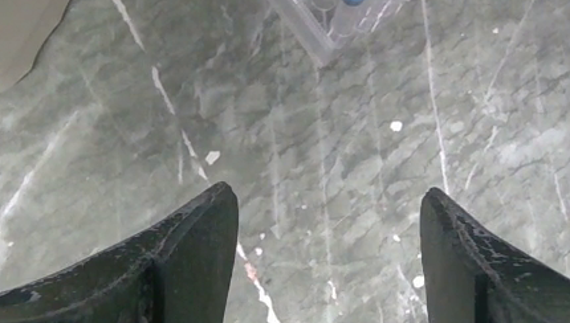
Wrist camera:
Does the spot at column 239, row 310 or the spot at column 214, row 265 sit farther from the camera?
spot at column 239, row 310
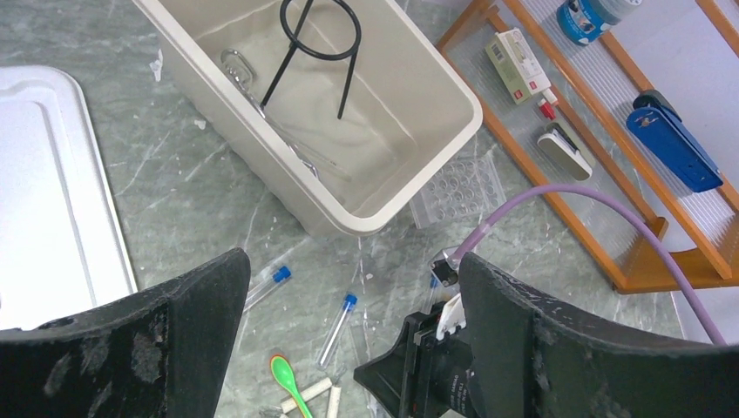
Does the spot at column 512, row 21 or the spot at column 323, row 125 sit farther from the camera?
spot at column 512, row 21
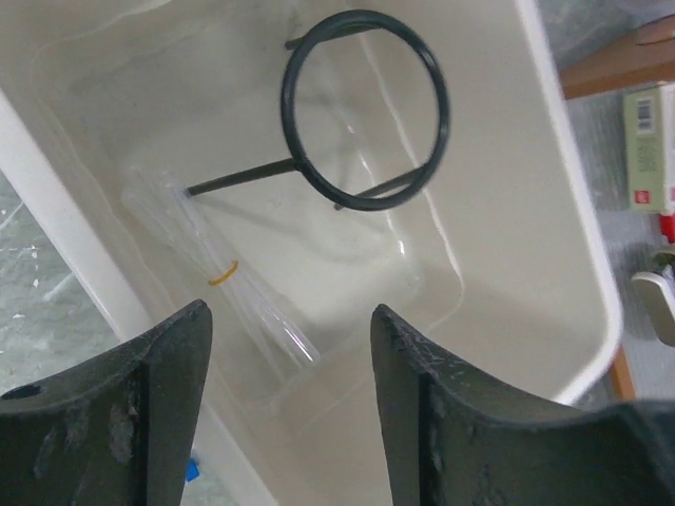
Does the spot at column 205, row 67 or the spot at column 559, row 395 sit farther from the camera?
spot at column 205, row 67
